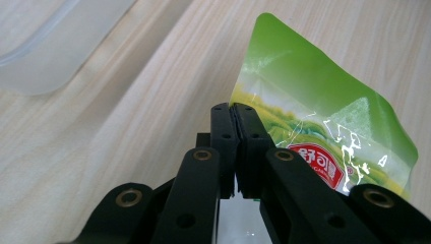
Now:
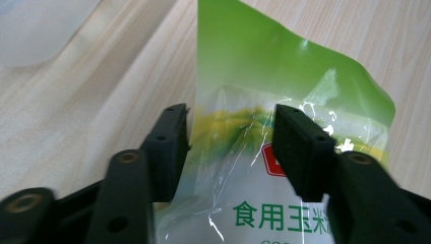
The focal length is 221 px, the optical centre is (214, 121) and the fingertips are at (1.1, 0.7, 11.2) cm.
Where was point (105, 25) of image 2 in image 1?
[106, 59]
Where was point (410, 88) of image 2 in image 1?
[395, 102]
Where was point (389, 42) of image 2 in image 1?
[370, 59]
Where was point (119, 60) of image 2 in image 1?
[117, 86]
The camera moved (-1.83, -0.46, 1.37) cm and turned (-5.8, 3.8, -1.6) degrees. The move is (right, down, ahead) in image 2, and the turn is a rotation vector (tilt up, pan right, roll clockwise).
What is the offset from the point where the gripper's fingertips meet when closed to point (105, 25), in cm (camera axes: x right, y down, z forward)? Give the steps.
Match in image 1: (106, 59)
Lens distortion: small
Without the rotation = (106, 59) rotated by (5.8, -3.8, 1.6) degrees = (85, 28)
Shift in x = 85 - 105 = -20 px
Pixels from centre = 85 - 214 = -129 px
Depth = (focal length * move right - pixels from centre * move ahead) / shift = (221 * (-1.83) - (-129) * 1.37) / (-20) = (-404.43 - (-176.73)) / (-20) = -227.7 / (-20) = 11.4 cm
Right of the camera = (x - centre x) * depth / focal length = (105 - 214) * 11.4 / 221 = -5.6 cm
Down from the camera = (y - centre y) * depth / focal length = (25 - 121) * 11.4 / 221 = -5.0 cm
From the fingertips = (right, down, depth) - fingertips = (-5.6, -5.0, 11.4) - (1.1, 0.7, 11.2) = (-6.7, -5.7, 0.2) cm
Between the fingers? no
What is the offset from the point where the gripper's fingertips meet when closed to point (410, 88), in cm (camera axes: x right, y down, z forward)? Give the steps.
Match in image 1: (395, 102)
Lens distortion: small
Without the rotation = (395, 102) rotated by (5.8, -3.8, 1.6) degrees = (374, 85)
Shift in x = 374 - 410 = -36 px
Pixels from centre = 374 - 214 = 160 px
Depth = (focal length * move right - pixels from centre * move ahead) / shift = (221 * (-1.83) - 160 * 1.37) / (-36) = (-404.43 - 219.2) / (-36) = -623.63 / (-36) = 17.3 cm
Right of the camera ~ 15.5 cm
Down from the camera ~ -2.6 cm
From the fingertips = (right, down, depth) - fingertips = (15.5, -2.6, 17.3) - (1.1, 0.7, 11.2) = (14.4, -3.3, 6.1) cm
Between the fingers? no
